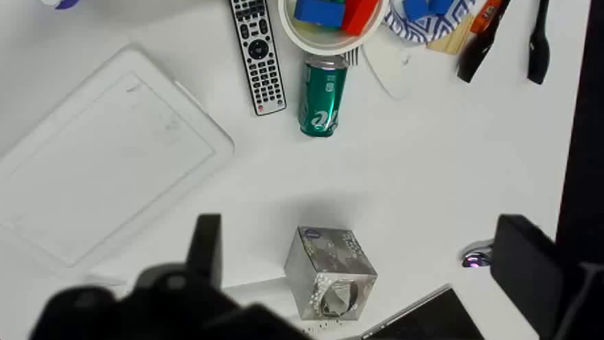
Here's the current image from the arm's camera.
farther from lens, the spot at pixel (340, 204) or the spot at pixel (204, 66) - the spot at pixel (340, 204)
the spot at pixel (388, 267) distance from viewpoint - 106.1 cm
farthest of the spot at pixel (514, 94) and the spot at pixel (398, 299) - the spot at pixel (398, 299)
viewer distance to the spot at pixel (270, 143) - 83.9 cm
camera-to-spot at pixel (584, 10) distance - 86.1 cm
